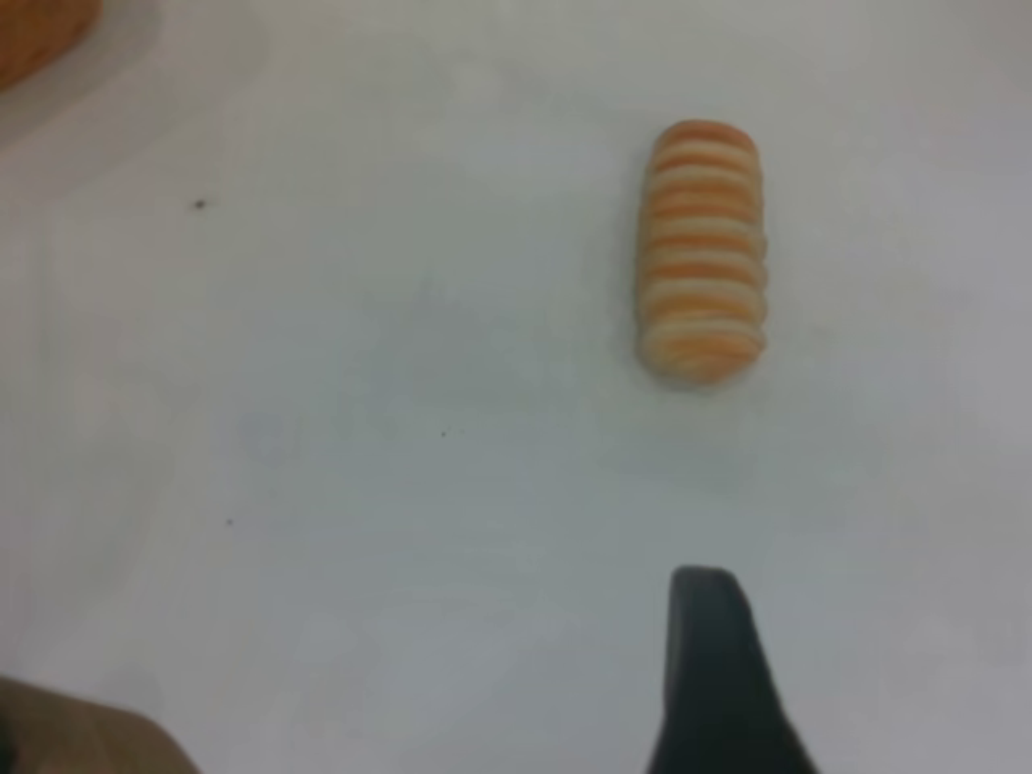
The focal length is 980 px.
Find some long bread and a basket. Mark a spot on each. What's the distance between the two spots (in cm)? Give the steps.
Long bread: at (702, 250), depth: about 46.8 cm
Basket: at (33, 33), depth: about 50.4 cm
Difference in the image plane: about 35.4 cm
Depth difference = 50.4 - 46.8 = 3.6 cm
Straight-line distance = sqrt(difference in the image plane^2 + depth difference^2) = sqrt(35.4^2 + 3.6^2) = 35.6 cm
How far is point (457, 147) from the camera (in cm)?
52.9
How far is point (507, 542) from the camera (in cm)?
44.2
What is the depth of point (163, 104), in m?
0.525
